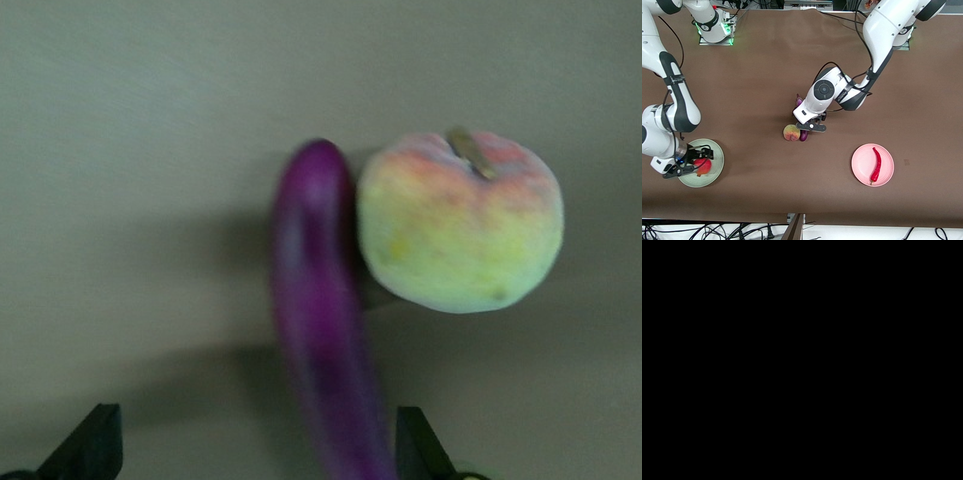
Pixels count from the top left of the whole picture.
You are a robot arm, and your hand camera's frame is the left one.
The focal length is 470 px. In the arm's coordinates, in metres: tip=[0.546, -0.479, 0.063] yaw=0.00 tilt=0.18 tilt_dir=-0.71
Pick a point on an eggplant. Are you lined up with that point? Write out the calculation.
Eggplant: at (322, 318)
Spot straight below the gripper: (250, 338)
Offset right in the image ≈ 0.029 m
Offset up in the image ≈ 0.022 m
Image right, in the arm's axes = (cos(yaw), sin(yaw)) = (cos(0.00), sin(0.00)) = (1.000, 0.000)
Image up, in the arm's axes = (-sin(yaw), cos(yaw)) = (0.000, 1.000)
Move = offset right · image right + offset up · image up = 0.029 · (1.000, 0.000) + 0.022 · (0.000, 1.000) = (0.029, 0.022) m
Target = tip + move = (0.546, -0.479) + (0.029, 0.022) = (0.575, -0.457) m
Distance to move = √(0.029² + 0.022²) = 0.036 m
Lined up (within 0.02 m)? 0.036 ≥ 0.02, so no
